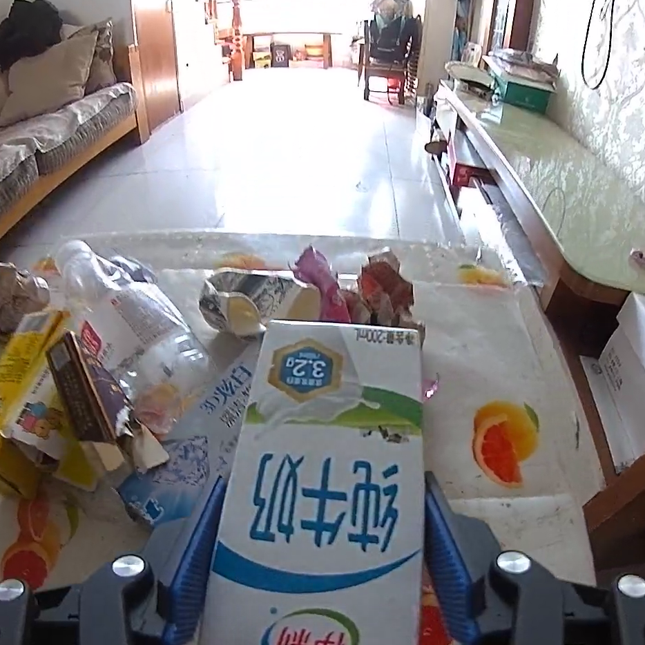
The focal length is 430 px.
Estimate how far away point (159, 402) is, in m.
0.229
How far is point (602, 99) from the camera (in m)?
0.860
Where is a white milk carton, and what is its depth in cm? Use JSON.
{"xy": [324, 495], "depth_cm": 10.2}
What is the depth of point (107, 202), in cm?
141.4
